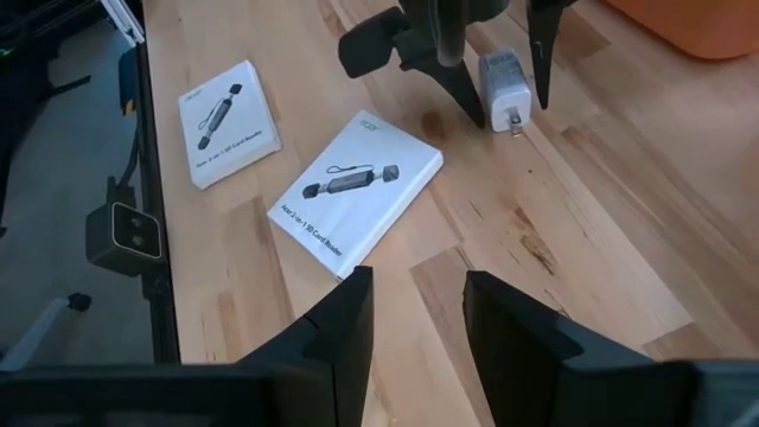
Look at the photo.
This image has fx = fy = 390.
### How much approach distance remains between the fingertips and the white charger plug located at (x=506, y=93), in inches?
6.7in

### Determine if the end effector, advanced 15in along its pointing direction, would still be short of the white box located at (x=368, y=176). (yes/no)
No

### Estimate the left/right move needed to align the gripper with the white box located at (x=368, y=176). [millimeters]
Left: 26mm

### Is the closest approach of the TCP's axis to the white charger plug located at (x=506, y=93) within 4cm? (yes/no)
No

